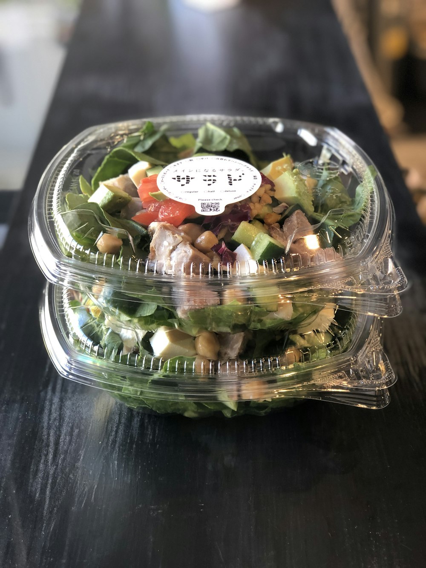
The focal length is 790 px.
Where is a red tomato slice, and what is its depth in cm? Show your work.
Location: (175, 211)
Edge pixels: (158, 213), (195, 210)
Apparent size = √((195 − 158)² + (213 − 210)²) = 37 px
Actual size ≈ 1.8 cm
Distance from the camera = focal length × actual size / apparent size = 790 × 1.8 / 37 = 38.4 cm
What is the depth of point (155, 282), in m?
0.369
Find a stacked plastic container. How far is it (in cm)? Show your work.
Location: (223, 298)
Edge pixels: (47, 278), (398, 298)
Apparent size = √((398 − 47)² + (298 − 278)²) = 352 px
Actual size ≈ 17.5 cm
Distance from the camera = focal length × actual size / apparent size = 790 × 17.5 / 352 = 39.3 cm
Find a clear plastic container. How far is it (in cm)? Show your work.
Location: (243, 280)
Edge pixels: (30, 220), (390, 234)
Apparent size = √((390 − 30)² + (234 − 220)²) = 360 px
Actual size ≈ 17.7 cm
Distance from the camera = focal length × actual size / apparent size = 790 × 17.7 / 360 = 38.8 cm
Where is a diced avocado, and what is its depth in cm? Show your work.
Location: (294, 191)
Edge pixels: (279, 177), (313, 209)
Apparent size = √((313 − 279)² + (209 − 177)²) = 47 px
Actual size ≈ 2.4 cm
Distance from the camera = focal length × actual size / apparent size = 790 × 2.4 / 47 = 40.3 cm
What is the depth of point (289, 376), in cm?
38.8
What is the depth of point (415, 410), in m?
0.413
